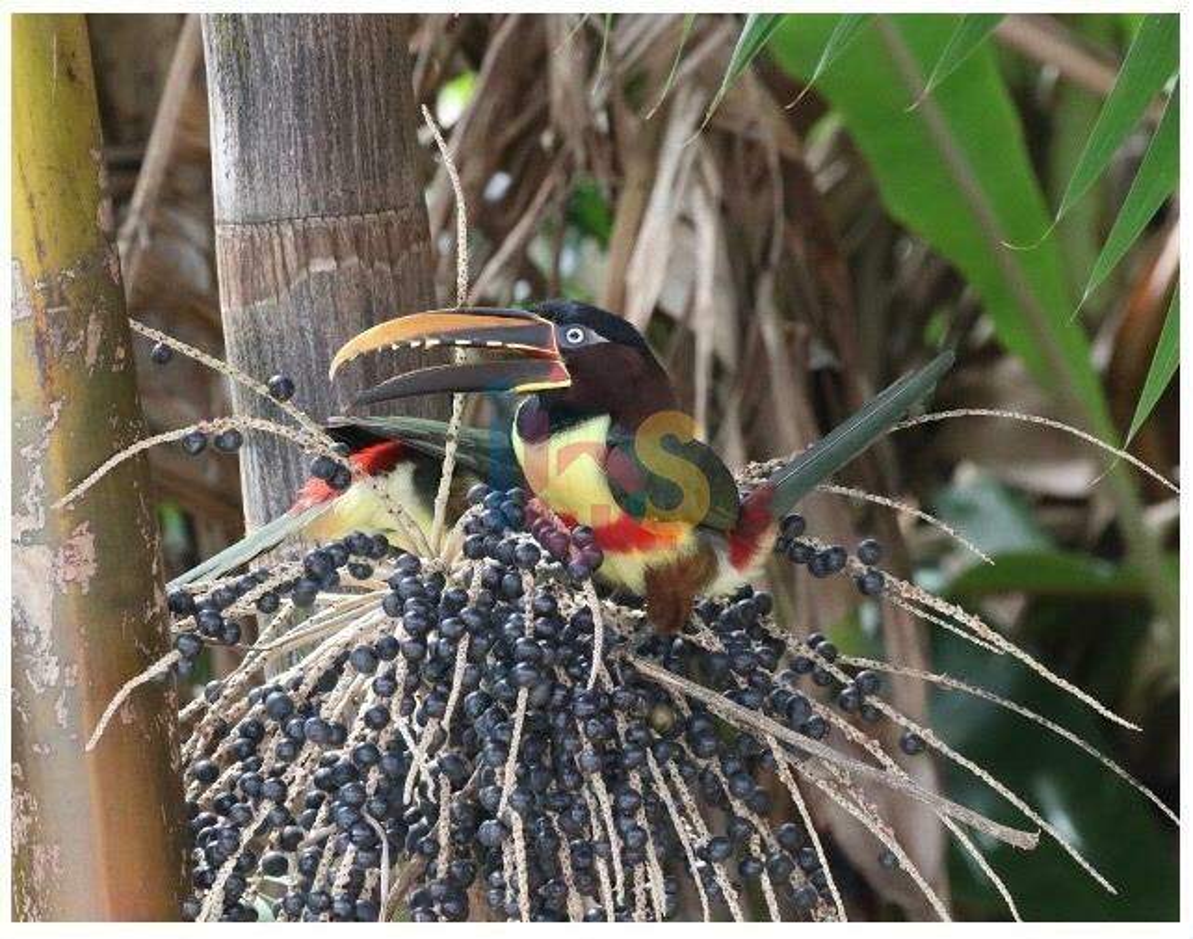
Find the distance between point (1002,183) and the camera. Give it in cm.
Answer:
171.6 cm from the camera.
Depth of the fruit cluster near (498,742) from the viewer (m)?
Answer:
The fruit cluster near (498,742) sits about 1.140 m away.
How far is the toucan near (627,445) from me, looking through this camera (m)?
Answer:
About 1.258 m.
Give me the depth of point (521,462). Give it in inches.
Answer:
Looks like 50.2 in.
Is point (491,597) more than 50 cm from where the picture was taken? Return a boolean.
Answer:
true
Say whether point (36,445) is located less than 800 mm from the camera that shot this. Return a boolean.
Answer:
false
